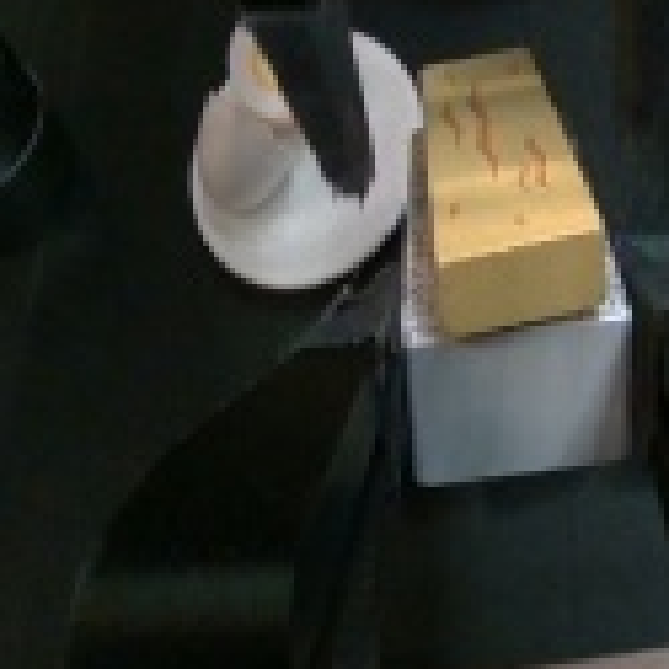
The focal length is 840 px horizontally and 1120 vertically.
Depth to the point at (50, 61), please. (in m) Somewhere near 0.395 metres.
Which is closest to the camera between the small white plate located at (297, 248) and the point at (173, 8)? The small white plate located at (297, 248) is closer to the camera.
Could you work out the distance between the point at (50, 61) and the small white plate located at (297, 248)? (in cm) 15.2 centimetres
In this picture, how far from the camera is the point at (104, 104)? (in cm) I'd estimate 37.9 centimetres.
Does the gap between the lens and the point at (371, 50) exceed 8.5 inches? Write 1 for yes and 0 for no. 1
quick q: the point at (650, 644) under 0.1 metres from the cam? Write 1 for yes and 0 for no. 0
